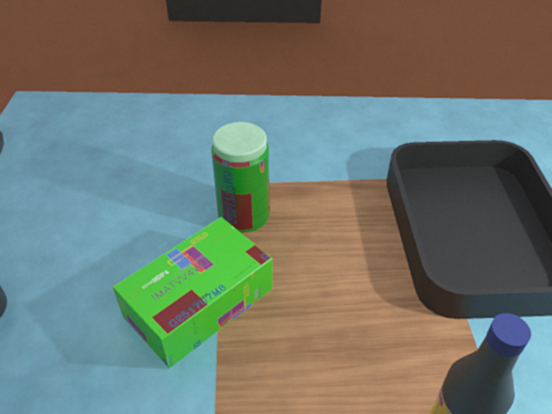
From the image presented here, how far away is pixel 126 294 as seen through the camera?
0.66m

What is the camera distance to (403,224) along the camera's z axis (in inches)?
31.35

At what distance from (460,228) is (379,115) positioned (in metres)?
0.31

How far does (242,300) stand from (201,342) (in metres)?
0.07

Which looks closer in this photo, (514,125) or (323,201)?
(323,201)

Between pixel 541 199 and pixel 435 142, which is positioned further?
pixel 435 142

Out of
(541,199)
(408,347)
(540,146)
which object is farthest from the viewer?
(540,146)

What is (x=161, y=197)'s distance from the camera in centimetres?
87.5

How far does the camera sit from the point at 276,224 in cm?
83.3

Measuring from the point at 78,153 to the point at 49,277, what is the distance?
0.906ft

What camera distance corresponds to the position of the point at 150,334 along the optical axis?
642 mm

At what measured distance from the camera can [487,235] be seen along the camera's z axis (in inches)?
32.01

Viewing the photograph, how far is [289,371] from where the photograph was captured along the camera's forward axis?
0.66m

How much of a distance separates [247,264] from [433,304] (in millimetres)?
249

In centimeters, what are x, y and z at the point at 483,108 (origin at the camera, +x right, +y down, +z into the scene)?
(40.2, -19.1, 105.3)

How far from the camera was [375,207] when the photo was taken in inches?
33.82

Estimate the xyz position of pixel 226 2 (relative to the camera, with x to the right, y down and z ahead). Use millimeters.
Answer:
(-262, -1080, 2869)
